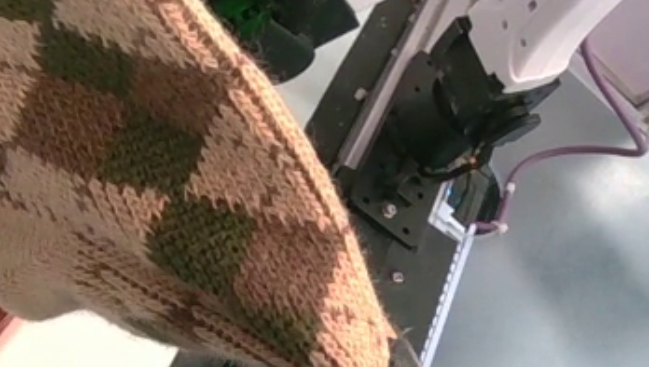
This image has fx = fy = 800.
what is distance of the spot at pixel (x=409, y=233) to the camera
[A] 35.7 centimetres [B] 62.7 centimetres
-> B
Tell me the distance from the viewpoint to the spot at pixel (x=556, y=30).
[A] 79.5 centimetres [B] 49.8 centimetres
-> B
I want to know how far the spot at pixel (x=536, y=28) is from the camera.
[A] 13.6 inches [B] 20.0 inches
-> B
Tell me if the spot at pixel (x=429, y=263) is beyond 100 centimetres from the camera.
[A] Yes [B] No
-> B
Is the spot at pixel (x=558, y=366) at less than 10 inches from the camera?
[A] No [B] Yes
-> A
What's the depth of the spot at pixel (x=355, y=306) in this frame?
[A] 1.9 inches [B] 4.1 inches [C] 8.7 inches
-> B
